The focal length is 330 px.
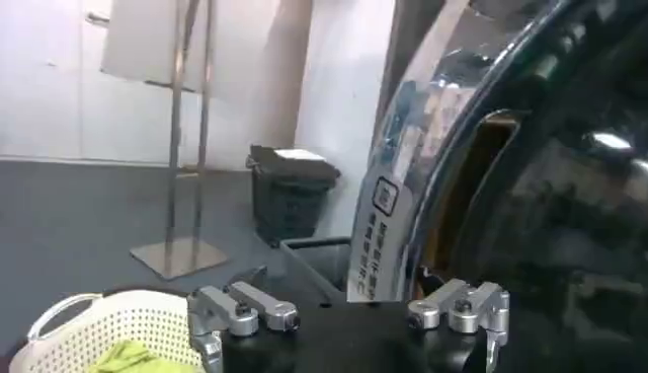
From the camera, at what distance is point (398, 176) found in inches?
7.82

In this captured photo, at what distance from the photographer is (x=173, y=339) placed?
0.687 metres

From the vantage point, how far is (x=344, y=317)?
135 millimetres

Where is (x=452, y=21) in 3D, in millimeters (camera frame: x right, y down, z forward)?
(65, -88, 169)

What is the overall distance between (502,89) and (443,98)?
27mm

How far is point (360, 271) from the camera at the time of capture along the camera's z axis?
0.236m

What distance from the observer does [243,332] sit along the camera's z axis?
121mm

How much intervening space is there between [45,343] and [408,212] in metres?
0.699

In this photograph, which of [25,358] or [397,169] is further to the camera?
[25,358]

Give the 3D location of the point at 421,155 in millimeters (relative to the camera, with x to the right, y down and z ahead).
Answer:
(53, -20, 183)

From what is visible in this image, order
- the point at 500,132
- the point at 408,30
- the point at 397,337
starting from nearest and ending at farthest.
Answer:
1. the point at 397,337
2. the point at 500,132
3. the point at 408,30

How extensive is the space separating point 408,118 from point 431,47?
0.039 m

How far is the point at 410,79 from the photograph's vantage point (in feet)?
0.627

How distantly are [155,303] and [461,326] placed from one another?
0.729 metres

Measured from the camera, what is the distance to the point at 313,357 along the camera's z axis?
0.361 feet

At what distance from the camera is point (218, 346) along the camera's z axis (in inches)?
4.77

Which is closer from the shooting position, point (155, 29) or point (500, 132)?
point (500, 132)

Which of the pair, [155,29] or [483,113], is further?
[155,29]

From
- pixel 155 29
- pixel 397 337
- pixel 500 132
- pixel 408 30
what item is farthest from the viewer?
pixel 155 29

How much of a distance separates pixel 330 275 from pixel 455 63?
1.183m

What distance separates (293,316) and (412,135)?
4.69 inches

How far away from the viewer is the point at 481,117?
16.3 centimetres

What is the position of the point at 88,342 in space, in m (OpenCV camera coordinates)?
(-0.468, 0.296, 0.641)
